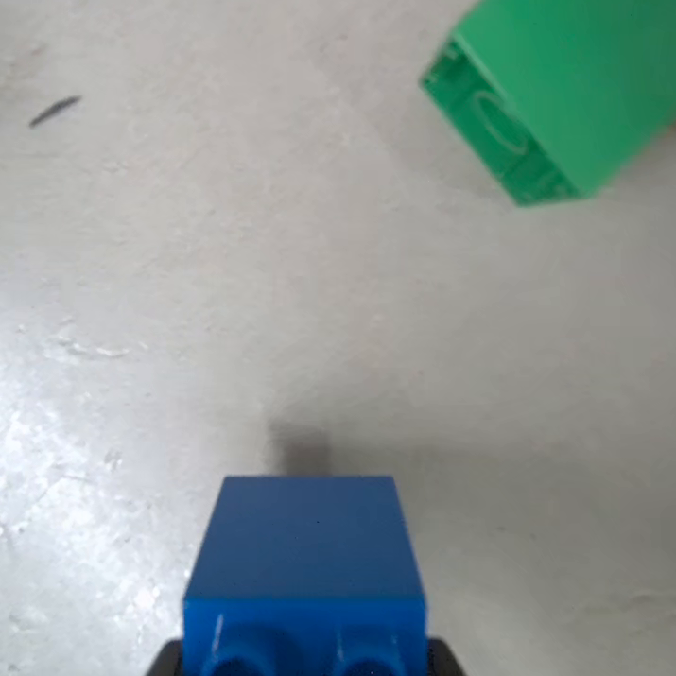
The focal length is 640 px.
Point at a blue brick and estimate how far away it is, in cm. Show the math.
Pixel: (302, 591)
Edges: (183, 656), (425, 656)
Size in the image = 425 - 183 = 242 px
Actual size: about 3.1 cm
Distance = focal length * actual size / size in the image = 640 * 3.1 / 242 = 8.2 cm
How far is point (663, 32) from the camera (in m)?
0.094
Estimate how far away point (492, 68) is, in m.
0.095
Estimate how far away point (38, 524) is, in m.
0.137
